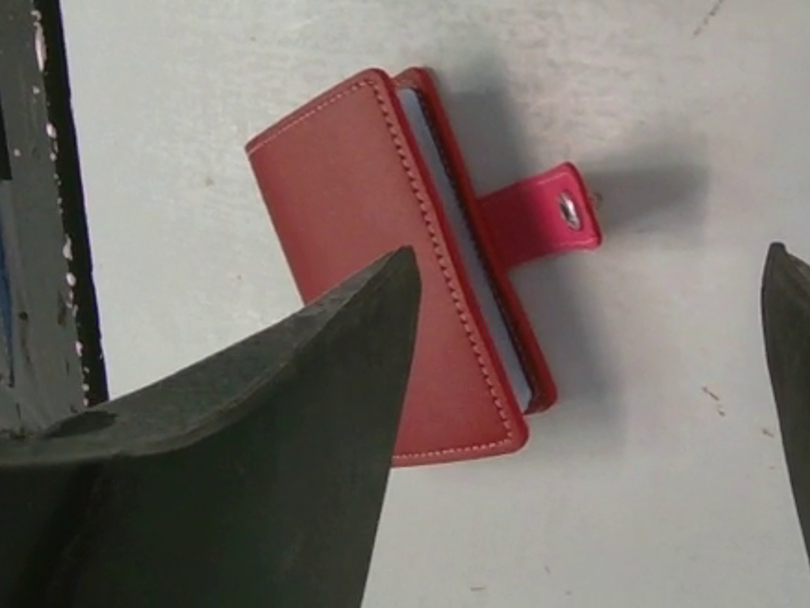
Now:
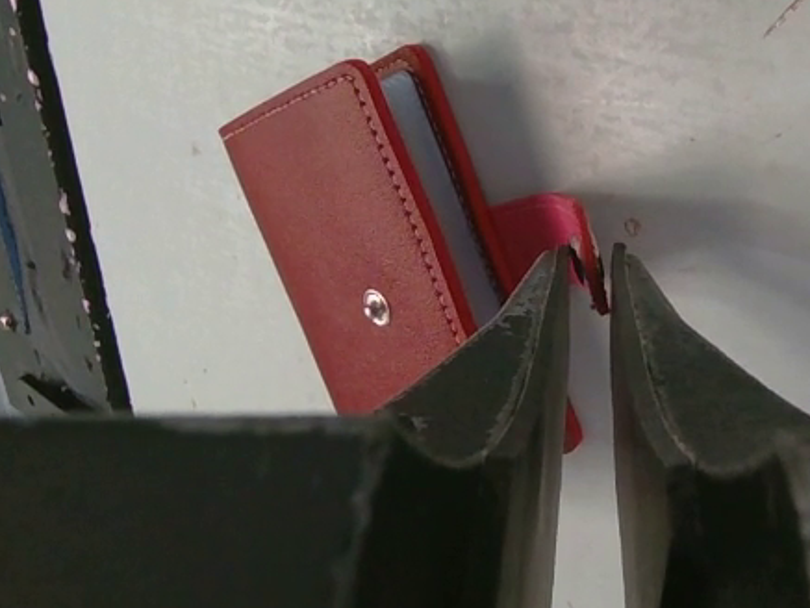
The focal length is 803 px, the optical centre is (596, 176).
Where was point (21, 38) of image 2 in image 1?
[44, 95]
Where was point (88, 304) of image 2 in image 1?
[80, 347]
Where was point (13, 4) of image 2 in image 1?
[41, 65]
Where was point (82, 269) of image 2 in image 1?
[79, 312]
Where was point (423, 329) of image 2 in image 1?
[425, 287]
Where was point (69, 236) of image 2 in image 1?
[69, 280]
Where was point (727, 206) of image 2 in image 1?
[671, 173]
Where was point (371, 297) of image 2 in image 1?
hidden
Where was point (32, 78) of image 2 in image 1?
[50, 131]
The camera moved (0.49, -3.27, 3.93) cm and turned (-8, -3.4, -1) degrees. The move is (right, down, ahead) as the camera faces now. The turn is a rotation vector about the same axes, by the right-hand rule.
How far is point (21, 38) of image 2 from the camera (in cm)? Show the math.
Match in image 1: (44, 95)
Lens distortion: too large to triangulate
Estimated depth: about 29.5 cm
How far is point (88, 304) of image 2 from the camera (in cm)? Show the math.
Match in image 1: (80, 347)
Lens distortion: small
Without the rotation = (80, 347) rotated by (8, 3.4, 1) degrees = (152, 220)
Shift in y = 220 - 304 = -84 px
Pixels from centre = 220 - 176 = 44 px
Depth = (focal length * move down - pixels from centre * move ahead) / shift = (803 * (-3.27) - 44 * 3.93) / (-84) = (-2625.81 - 172.92) / (-84) = -2798.73 / (-84) = 33.3 cm
